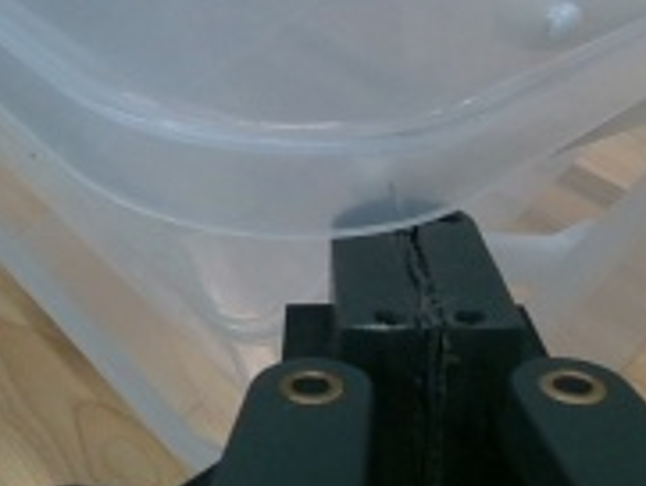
The camera is separated from the spot at [119, 455] by 25.0 centimetres.
The camera is separated from the spot at [469, 276] by 9.1 centimetres.
Measured from the camera, the spot at [387, 166] is 10.6 centimetres away.
The actual distance between the spot at [604, 452] and the spot at [405, 337] is close to 2.5 centimetres.
Between the spot at [622, 319] and the spot at [405, 337], the one lying at greater depth is the spot at [622, 319].
A straight line from the spot at [469, 276] to the spot at [119, 455] would be 18.9 centimetres long.
Measured in 3D, the distance from the spot at [622, 319] to the spot at [387, 166] is 14.6 centimetres.
The spot at [604, 452] appears at a camera distance of 6.3 centimetres.
